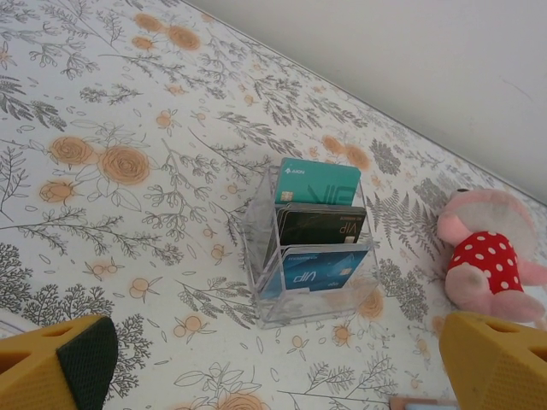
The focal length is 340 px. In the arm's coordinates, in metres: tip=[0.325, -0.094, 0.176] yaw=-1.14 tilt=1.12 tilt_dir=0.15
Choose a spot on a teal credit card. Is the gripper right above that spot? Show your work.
Teal credit card: pixel (304, 181)
Where the gripper would land: (152, 389)
Gap right in the picture ≈ 0.084 m
Gap up in the picture ≈ 0.154 m
Picture right, in the arm's axes = (cos(yaw), sin(yaw)) = (cos(-1.14), sin(-1.14)) = (0.418, -0.909)
Picture up, in the arm's axes = (-sin(yaw), cos(yaw)) = (0.909, 0.418)
Move = gap right × picture right + gap up × picture up = 0.084 × (0.418, -0.909) + 0.154 × (0.909, 0.418) = (0.175, -0.012) m
Goal = tip + move = (0.325, -0.094) + (0.175, -0.012) = (0.500, -0.106) m
Distance to move = √(0.175² + (-0.012)²) = 0.175 m
Lined up (within 0.02 m)? 0.175 ≥ 0.02, so no
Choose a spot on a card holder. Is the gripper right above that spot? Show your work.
Card holder: pixel (291, 307)
Where the gripper would land: (152, 389)
Gap right in the picture ≈ 0.102 m
Gap up in the picture ≈ 0.066 m
Picture right, in the arm's axes = (cos(yaw), sin(yaw)) = (cos(-1.14), sin(-1.14)) = (0.418, -0.909)
Picture up, in the arm's axes = (-sin(yaw), cos(yaw)) = (0.909, 0.418)
Move = gap right × picture right + gap up × picture up = 0.102 × (0.418, -0.909) + 0.066 × (0.909, 0.418) = (0.103, -0.065) m
Goal = tip + move = (0.325, -0.094) + (0.103, -0.065) = (0.428, -0.159) m
Distance to move = √(0.103² + (-0.065)²) = 0.122 m
Lined up (within 0.02 m)? 0.122 ≥ 0.02, so no
